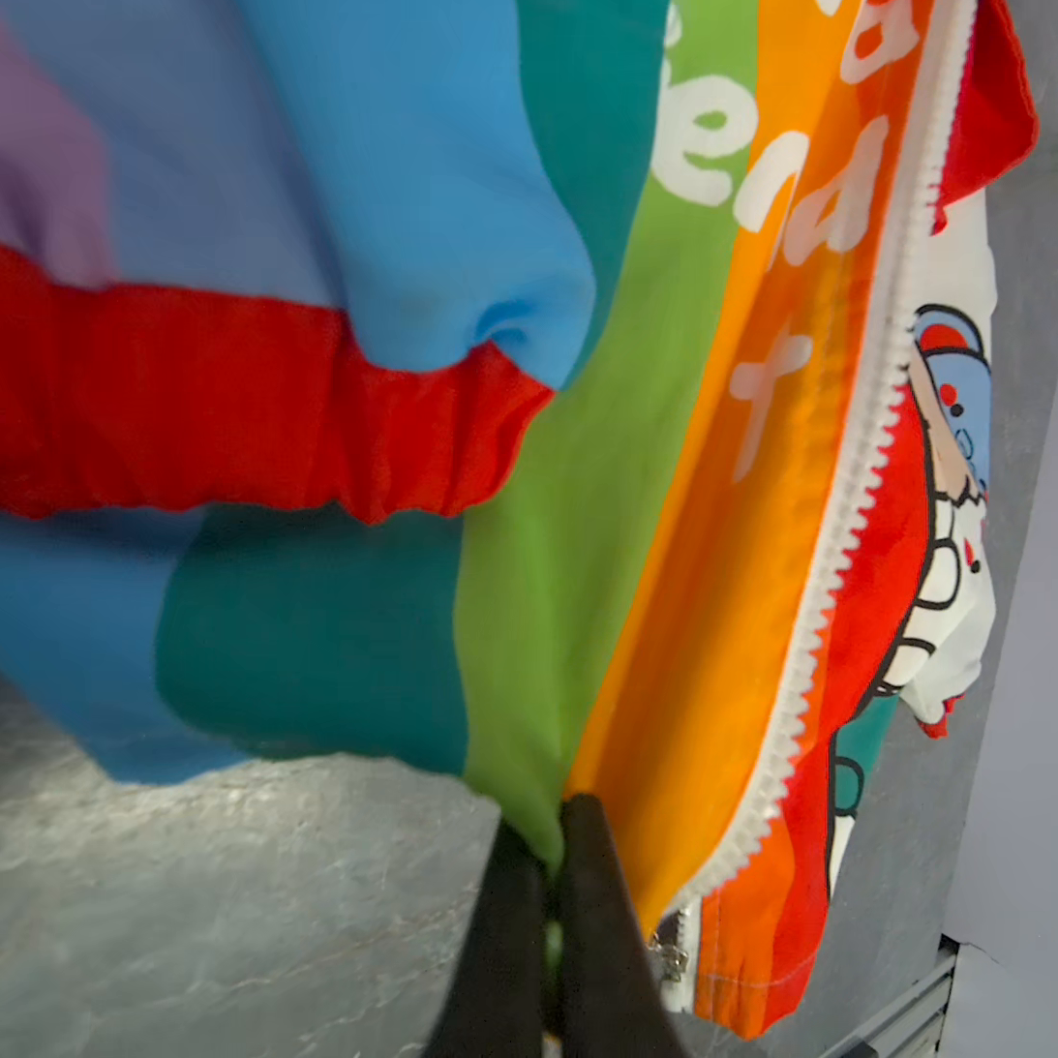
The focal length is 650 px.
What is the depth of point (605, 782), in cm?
9.8
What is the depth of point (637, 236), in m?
0.124
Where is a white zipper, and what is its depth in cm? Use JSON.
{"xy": [863, 461], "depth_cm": 10.9}
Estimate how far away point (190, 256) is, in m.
0.089
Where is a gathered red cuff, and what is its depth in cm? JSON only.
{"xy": [139, 400], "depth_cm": 8.7}
